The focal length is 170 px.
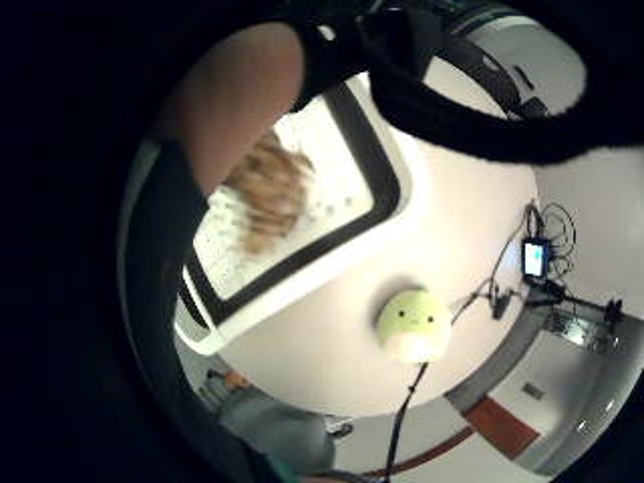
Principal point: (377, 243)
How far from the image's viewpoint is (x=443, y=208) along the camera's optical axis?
31.7cm

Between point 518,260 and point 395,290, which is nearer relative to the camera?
point 395,290

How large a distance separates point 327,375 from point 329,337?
11.4cm

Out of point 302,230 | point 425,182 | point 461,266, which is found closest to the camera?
point 425,182

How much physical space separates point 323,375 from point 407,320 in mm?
245

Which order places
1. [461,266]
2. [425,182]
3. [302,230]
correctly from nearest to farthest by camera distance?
[425,182] < [302,230] < [461,266]

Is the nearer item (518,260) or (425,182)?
(425,182)

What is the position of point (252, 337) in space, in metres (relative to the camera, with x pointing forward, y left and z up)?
(0.231, 0.250, -0.188)

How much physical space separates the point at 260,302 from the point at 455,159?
42.8cm

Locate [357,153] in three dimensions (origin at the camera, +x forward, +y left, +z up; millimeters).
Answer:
(251, 34, 151)

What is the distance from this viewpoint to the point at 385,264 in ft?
0.965

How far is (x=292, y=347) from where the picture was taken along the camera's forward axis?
25.6 cm

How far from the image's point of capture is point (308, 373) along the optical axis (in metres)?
0.266

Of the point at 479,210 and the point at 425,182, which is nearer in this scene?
the point at 425,182

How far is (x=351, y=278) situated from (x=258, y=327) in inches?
8.38

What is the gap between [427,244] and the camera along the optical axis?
311mm

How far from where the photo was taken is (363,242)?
152 mm

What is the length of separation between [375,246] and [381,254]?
0.135m

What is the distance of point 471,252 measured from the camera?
1.156 feet

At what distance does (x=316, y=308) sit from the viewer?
26.6cm

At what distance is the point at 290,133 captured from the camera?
0.728 ft

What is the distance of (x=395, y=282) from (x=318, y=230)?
16.5 centimetres

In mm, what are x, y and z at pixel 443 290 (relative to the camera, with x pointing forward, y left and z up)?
(336, -146, -104)
